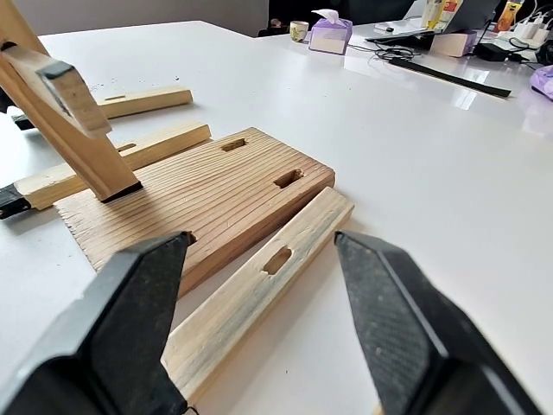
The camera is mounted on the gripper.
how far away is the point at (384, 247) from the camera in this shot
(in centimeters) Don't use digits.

seven centimetres

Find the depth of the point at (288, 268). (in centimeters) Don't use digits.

sixteen centimetres

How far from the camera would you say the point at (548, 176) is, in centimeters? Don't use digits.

twenty-nine centimetres

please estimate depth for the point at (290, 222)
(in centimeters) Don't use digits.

nineteen centimetres

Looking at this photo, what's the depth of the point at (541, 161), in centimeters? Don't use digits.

thirty-one centimetres

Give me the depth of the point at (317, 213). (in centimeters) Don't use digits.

nineteen centimetres

